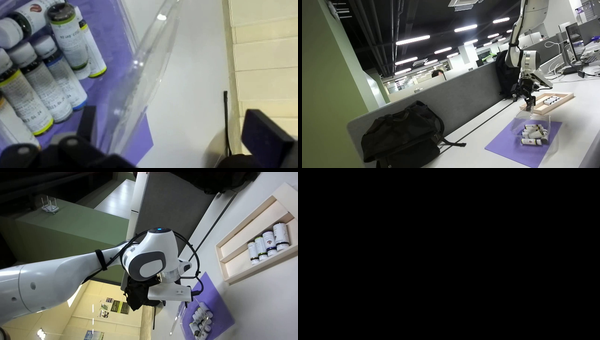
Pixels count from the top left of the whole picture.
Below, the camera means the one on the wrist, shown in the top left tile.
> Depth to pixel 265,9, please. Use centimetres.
Depth: 384.3 cm.
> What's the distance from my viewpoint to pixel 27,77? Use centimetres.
21.8 cm or so.
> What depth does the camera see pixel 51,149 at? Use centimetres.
I'd estimate 11.3 cm.
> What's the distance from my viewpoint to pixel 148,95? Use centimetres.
Roughly 45.1 cm from the viewpoint.
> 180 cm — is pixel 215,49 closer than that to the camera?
Yes
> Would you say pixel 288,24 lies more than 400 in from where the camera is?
No
